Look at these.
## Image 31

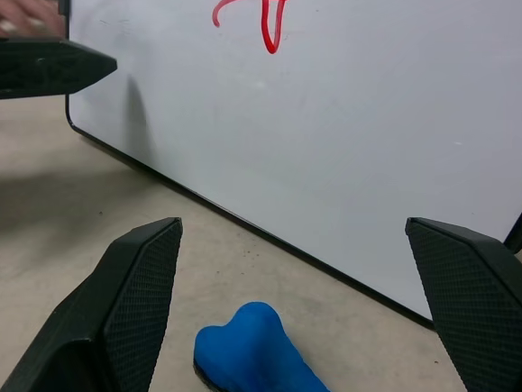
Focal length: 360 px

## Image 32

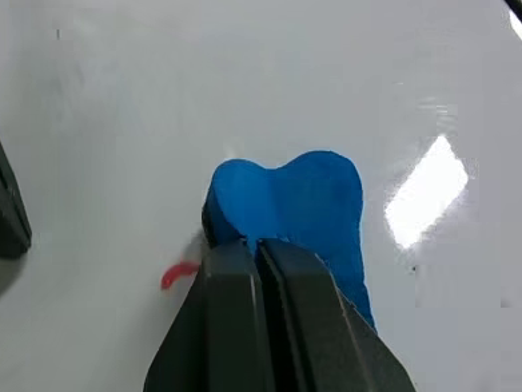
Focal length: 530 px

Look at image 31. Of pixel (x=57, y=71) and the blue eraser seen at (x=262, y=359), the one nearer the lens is the blue eraser seen at (x=262, y=359).
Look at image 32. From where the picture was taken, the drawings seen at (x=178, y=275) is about 4.6 inches away.
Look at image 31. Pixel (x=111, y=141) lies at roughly 10.9 inches from the camera.
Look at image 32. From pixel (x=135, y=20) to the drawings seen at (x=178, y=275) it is 3.2 inches.
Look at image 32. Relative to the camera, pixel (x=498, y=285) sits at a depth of 4.4 inches.
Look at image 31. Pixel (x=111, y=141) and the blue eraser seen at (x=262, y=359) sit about 8.3 inches from each other.
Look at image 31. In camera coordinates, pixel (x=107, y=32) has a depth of 9.6 inches.
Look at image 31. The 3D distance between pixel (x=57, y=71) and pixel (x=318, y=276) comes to 7.7 inches.
